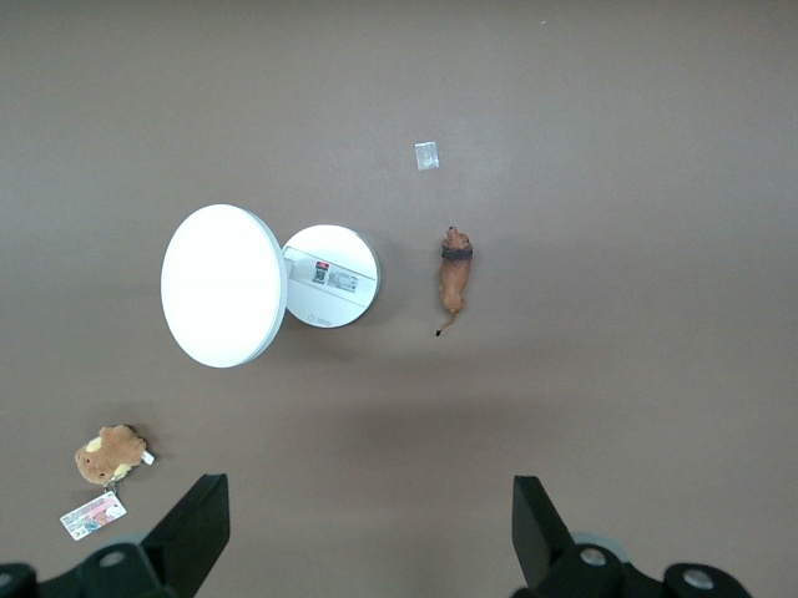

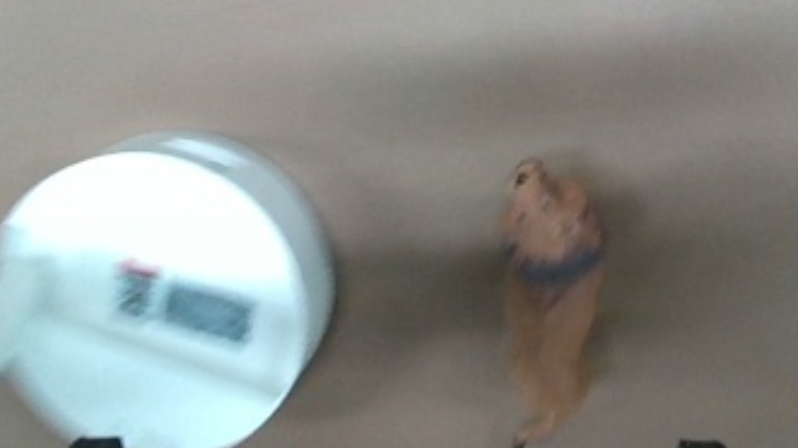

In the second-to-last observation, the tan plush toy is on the left.
